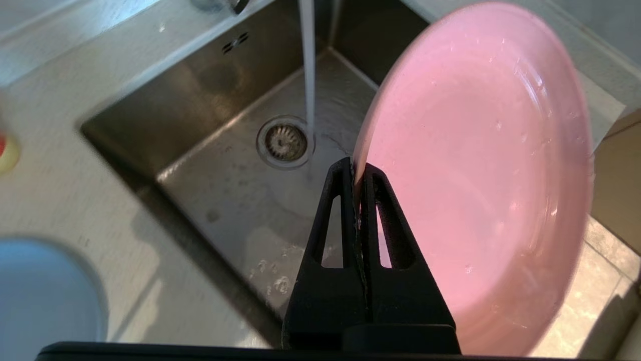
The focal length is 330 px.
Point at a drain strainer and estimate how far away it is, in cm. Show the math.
Location: (283, 147)
Edge pixels: (273, 118), (294, 167)
Apparent size = √((294 − 273)² + (167 − 118)²) = 53 px
Actual size ≈ 11.5 cm
Depth = focal length × actual size ÷ apparent size = 330 × 11.5 ÷ 53 = 71.6 cm
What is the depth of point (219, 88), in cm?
56.2
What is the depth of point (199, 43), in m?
0.457
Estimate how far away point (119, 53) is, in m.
0.430
